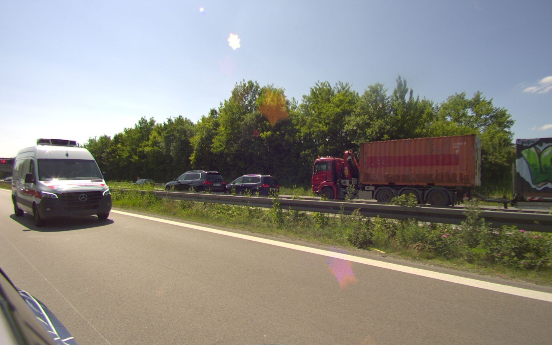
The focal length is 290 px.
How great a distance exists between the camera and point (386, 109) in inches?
1137

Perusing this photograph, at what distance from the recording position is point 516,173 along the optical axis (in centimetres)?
1316

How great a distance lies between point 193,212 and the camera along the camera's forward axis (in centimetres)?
1090

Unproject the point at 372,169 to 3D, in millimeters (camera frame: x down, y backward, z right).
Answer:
(-143, -18192, 6397)

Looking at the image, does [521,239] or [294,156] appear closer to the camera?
[521,239]

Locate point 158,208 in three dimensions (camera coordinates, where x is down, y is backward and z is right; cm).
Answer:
(156, -1248, -493)

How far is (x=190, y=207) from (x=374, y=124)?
22.3 m

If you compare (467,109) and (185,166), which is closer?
(467,109)

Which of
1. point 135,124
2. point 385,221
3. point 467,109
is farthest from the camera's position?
point 135,124

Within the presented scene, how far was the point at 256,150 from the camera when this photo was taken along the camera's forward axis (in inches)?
1514

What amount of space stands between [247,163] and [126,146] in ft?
122

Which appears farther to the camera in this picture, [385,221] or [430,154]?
[430,154]

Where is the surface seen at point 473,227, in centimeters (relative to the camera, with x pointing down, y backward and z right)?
(103, -544, 382)

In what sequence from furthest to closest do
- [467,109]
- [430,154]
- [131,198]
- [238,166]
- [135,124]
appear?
[135,124] > [238,166] > [467,109] > [430,154] > [131,198]

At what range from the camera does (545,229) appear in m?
4.79

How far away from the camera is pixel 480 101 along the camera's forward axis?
32041 millimetres

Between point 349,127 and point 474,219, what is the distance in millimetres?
25293

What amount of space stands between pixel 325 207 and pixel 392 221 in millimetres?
1693

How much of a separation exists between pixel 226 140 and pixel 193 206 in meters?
31.0

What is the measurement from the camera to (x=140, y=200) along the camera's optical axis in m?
14.1

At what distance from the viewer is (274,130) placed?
40.4 m

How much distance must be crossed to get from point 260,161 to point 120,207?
28209 mm

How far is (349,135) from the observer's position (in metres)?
34.2
